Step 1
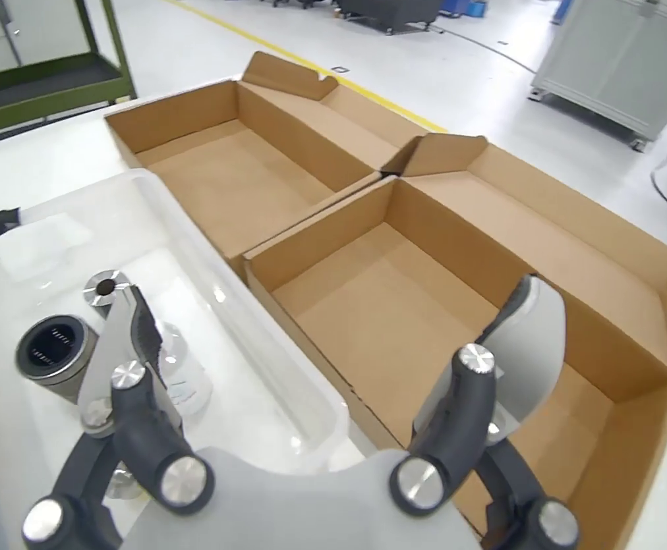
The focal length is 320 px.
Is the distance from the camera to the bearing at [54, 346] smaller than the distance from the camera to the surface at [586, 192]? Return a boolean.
True

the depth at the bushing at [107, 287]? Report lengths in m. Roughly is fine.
0.27

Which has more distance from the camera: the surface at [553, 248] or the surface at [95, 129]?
surface at [95, 129]

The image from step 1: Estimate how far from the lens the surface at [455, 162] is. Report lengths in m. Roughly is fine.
0.46

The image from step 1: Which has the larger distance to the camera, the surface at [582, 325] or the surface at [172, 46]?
surface at [172, 46]

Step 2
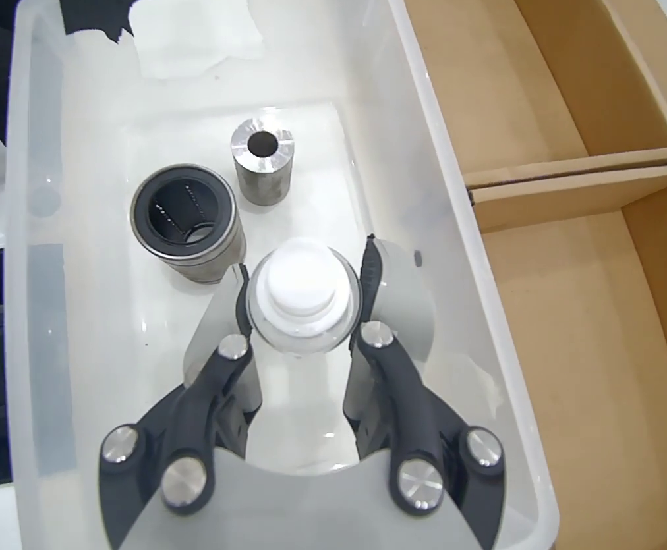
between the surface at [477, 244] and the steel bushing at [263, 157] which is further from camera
steel bushing at [263, 157]

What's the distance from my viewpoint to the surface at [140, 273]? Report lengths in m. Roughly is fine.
0.20

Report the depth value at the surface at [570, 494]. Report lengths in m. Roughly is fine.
0.23

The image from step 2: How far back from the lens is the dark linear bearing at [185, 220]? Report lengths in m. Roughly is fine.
0.18

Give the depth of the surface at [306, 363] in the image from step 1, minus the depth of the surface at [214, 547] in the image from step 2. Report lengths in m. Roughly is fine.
0.15

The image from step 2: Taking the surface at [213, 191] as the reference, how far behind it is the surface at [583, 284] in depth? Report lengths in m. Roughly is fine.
0.11

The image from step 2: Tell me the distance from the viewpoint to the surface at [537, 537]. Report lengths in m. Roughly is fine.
0.12

